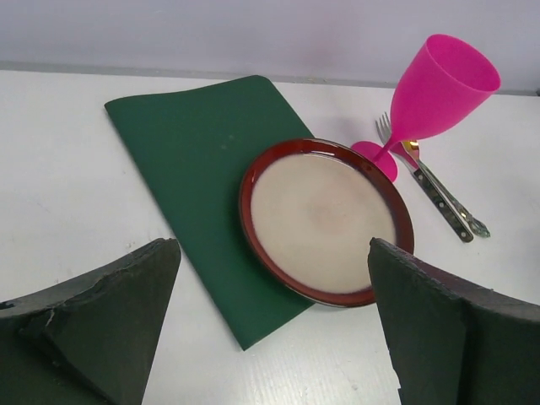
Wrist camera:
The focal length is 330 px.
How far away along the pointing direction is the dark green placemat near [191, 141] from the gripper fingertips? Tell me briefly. About 21.5 cm along the axis.
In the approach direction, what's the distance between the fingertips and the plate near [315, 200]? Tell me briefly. 16.3 cm or so.
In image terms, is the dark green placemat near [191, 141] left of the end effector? yes
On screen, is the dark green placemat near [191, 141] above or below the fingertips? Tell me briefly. In the frame, the dark green placemat near [191, 141] is above the fingertips.
